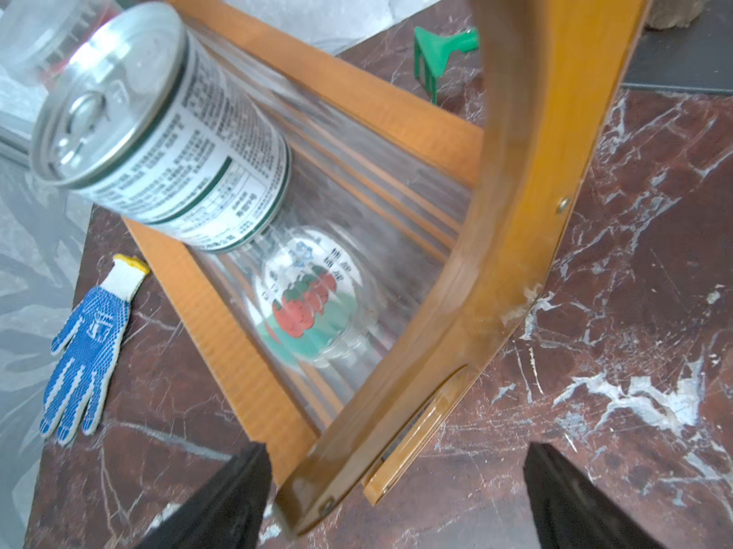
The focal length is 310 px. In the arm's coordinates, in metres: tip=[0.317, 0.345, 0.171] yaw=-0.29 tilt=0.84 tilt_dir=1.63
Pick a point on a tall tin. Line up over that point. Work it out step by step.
Tall tin: at (154, 136)
Going straight down, the gripper lands at: (471, 413)
Offset right in the image ≈ -0.068 m
Offset up in the image ≈ 0.091 m
Image right, in the arm's axes = (cos(yaw), sin(yaw)) = (cos(-0.29), sin(-0.29)) = (0.958, -0.286)
Image up, in the arm's axes = (-sin(yaw), cos(yaw)) = (0.286, 0.958)
Move = offset right · image right + offset up · image up = -0.068 · (0.958, -0.286) + 0.091 · (0.286, 0.958) = (-0.039, 0.107) m
New position = tip + move = (0.317, 0.345) + (-0.039, 0.107) = (0.278, 0.452) m
Distance to move = √((-0.039)² + 0.107²) = 0.114 m
Already lined up (within 0.02 m)? 0.114 ≥ 0.02, so no
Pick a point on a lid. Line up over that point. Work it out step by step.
Lid: at (101, 107)
Going straight down, the gripper lands at: (471, 413)
Offset right in the image ≈ -0.091 m
Offset up in the image ≈ 0.104 m
Image right, in the arm's axes = (cos(yaw), sin(yaw)) = (cos(-0.29), sin(-0.29)) = (0.958, -0.286)
Image up, in the arm's axes = (-sin(yaw), cos(yaw)) = (0.286, 0.958)
Move = offset right · image right + offset up · image up = -0.091 · (0.958, -0.286) + 0.104 · (0.286, 0.958) = (-0.057, 0.126) m
New position = tip + move = (0.317, 0.345) + (-0.057, 0.126) = (0.260, 0.471) m
Distance to move = √((-0.057)² + 0.126²) = 0.138 m
Already lined up (within 0.02 m)? 0.138 ≥ 0.02, so no
